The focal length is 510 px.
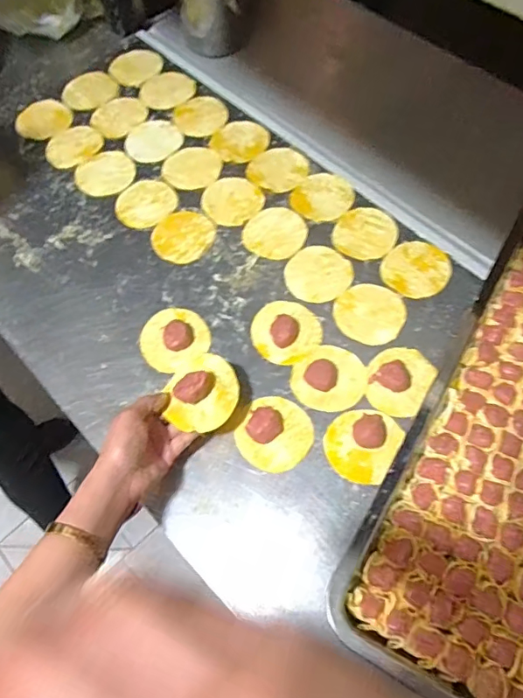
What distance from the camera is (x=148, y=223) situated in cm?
69.6

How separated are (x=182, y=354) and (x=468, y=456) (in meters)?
0.331

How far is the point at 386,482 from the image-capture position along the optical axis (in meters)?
0.481

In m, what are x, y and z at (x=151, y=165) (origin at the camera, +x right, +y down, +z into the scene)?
(-0.160, -0.267, 0.748)

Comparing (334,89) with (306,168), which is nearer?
(306,168)

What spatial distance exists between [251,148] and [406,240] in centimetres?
27.0

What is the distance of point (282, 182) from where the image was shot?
71.6 centimetres

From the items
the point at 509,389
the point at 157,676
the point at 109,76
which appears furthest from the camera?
the point at 109,76

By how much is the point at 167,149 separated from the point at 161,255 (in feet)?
0.648

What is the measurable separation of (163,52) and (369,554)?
832 mm

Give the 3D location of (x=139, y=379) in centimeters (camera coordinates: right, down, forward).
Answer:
(-14.3, 3.6, 59.6)

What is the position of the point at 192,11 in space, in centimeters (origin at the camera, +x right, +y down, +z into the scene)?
(-10.8, -53.0, 80.9)

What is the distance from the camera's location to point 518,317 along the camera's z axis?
0.571 metres

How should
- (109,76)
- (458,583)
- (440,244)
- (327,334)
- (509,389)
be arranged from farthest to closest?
(109,76) > (440,244) > (327,334) > (509,389) > (458,583)

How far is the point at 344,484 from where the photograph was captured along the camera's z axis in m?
0.530

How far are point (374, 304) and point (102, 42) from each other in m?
0.664

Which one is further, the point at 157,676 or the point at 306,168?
the point at 306,168

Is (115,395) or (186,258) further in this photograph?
(186,258)

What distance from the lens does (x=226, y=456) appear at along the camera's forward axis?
54.6 centimetres

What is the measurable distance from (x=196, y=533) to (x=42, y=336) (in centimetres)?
30.5

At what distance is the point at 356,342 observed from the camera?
599 millimetres

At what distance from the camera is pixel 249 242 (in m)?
0.675

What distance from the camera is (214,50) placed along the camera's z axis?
83.8cm
